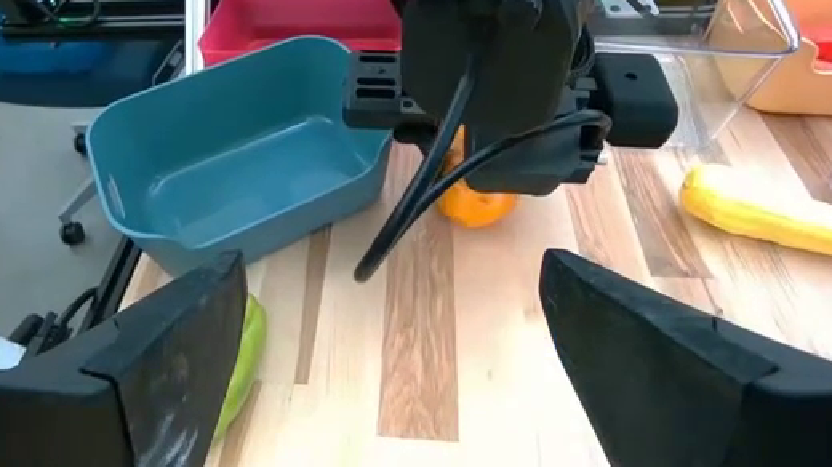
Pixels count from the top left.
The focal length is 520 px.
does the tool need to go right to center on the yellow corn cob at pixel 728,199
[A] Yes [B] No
[A]
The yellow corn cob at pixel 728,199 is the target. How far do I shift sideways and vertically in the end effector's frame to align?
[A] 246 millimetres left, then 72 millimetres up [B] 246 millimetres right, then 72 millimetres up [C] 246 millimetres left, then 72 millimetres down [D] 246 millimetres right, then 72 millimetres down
[D]
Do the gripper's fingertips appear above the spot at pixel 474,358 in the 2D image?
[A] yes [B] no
[A]
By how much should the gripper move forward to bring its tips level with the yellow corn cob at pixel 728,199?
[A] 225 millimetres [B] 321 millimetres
[A]
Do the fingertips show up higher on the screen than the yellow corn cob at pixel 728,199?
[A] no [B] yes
[A]
